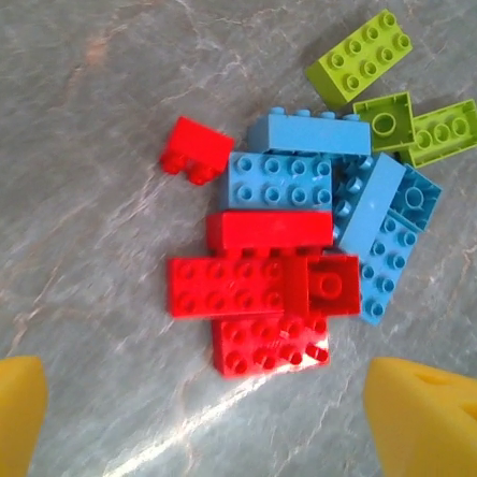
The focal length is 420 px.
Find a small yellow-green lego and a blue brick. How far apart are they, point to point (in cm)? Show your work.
Small yellow-green lego: at (341, 74), depth ≈ 25.5 cm
Blue brick: at (262, 182), depth ≈ 23.7 cm
Offset in the image plane ≈ 8.4 cm
Depth offset = 25.5 − 23.7 = 1.8 cm
Distance = √(offset in the image plane² + depth offset²) = √(8.4² + 1.8²) = 8.6 cm
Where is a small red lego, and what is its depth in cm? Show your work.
Position in the image: (270, 343)
Edge pixels: (214, 349), (327, 339)
Span in the image = √((327 − 214)² + (349 − 339)²) = 113 px
Actual span ≈ 6.6 cm
Depth = focal length × actual span / span in the image = 420 × 6.6 / 113 = 24.5 cm
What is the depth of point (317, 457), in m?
0.26
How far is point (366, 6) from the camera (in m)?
0.29
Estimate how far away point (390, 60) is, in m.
0.26
